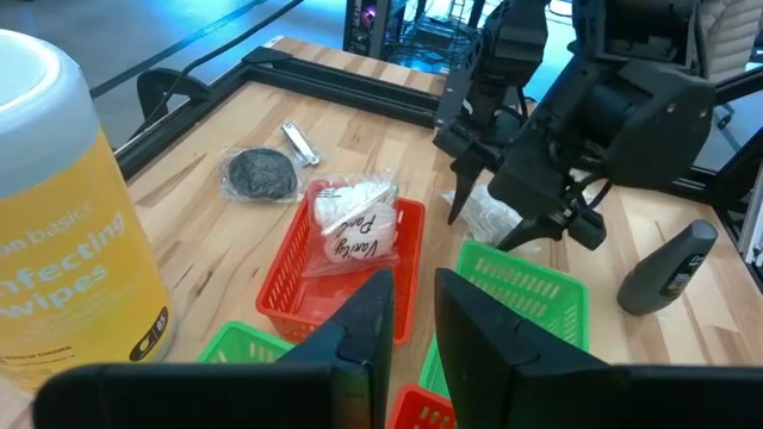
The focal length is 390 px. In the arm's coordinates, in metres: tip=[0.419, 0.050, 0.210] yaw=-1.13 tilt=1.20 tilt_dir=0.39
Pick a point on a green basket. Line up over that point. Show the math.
Green basket: pixel (242, 344)
Going straight down, the gripper lands: below the picture
Error right in the picture ≈ -0.088 m
Error up in the picture ≈ 0.072 m
Picture right, in the arm's axes = (cos(yaw), sin(yaw)) = (cos(-1.13), sin(-1.13)) = (0.427, -0.904)
Picture up, in the arm's axes = (-sin(yaw), cos(yaw)) = (0.904, 0.427)
Move = error right × picture right + error up × picture up = -0.088 × (0.427, -0.904) + 0.072 × (0.904, 0.427) = (0.028, 0.110) m
Goal = tip + move = (0.419, 0.050) + (0.028, 0.110) = (0.447, 0.160) m
Distance to move = √(0.028² + 0.110²) = 0.114 m
Already lined up (within 0.02 m)? 0.114 ≥ 0.02, so no
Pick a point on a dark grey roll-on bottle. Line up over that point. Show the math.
Dark grey roll-on bottle: pixel (656, 284)
Going straight down, the gripper lands: below the picture
Error right in the picture ≈ 0.266 m
Error up in the picture ≈ 0.158 m
Picture right, in the arm's axes = (cos(yaw), sin(yaw)) = (cos(-1.13), sin(-1.13)) = (0.427, -0.904)
Picture up, in the arm's axes = (-sin(yaw), cos(yaw)) = (0.904, 0.427)
Move = error right × picture right + error up × picture up = 0.266 × (0.427, -0.904) + 0.158 × (0.904, 0.427) = (0.256, -0.173) m
Goal = tip + move = (0.419, 0.050) + (0.256, -0.173) = (0.675, -0.123) m
Distance to move = √(0.256² + (-0.173)²) = 0.309 m
Already lined up (within 0.02 m)? 0.309 ≥ 0.02, so no
